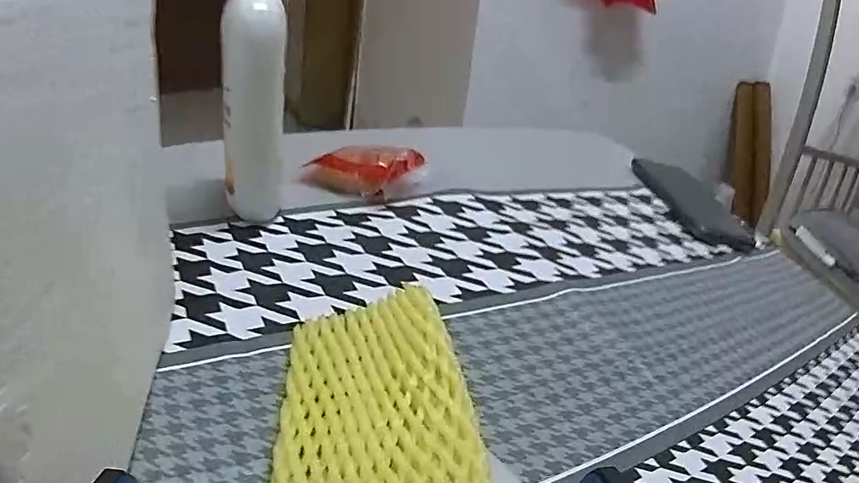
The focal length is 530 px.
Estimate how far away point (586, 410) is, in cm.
21.9
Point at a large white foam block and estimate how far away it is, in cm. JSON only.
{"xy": [2, 378], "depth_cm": 9.4}
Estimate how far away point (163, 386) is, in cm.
21.3
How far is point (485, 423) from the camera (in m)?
0.210
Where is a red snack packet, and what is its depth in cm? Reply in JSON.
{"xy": [356, 170], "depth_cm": 36.0}
